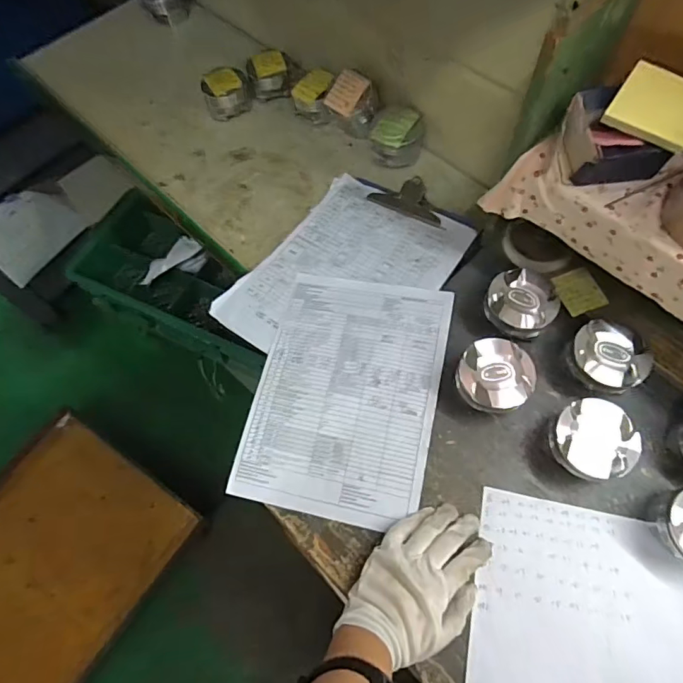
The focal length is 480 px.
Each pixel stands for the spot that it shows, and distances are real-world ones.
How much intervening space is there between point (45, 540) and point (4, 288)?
0.746m

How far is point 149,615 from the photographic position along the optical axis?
112.3 cm

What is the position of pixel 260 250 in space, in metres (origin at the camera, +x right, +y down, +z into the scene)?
(-0.119, -0.133, 0.697)

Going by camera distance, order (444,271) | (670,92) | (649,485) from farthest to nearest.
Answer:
1. (444,271)
2. (649,485)
3. (670,92)

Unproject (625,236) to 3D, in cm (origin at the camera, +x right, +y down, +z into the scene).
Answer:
(27.5, -10.2, 46.1)

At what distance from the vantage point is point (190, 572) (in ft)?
3.900

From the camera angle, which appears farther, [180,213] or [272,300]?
[180,213]

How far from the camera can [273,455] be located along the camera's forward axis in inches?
21.32

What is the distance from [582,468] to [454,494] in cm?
13.1

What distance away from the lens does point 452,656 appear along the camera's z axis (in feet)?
1.481

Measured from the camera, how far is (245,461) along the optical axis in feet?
1.769

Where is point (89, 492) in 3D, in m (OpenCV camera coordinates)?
(-0.606, 0.362, 1.142)

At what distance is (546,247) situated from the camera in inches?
24.18

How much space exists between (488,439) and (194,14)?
980 mm

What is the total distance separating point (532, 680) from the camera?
44.5 cm

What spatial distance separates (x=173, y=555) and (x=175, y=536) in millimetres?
44

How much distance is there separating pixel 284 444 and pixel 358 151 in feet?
1.556

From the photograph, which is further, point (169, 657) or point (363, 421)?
point (169, 657)

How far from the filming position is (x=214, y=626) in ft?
3.850

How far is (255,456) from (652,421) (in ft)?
1.485

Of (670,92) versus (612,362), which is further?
(612,362)

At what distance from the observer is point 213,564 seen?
1208 mm

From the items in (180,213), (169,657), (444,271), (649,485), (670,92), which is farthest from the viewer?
(169,657)
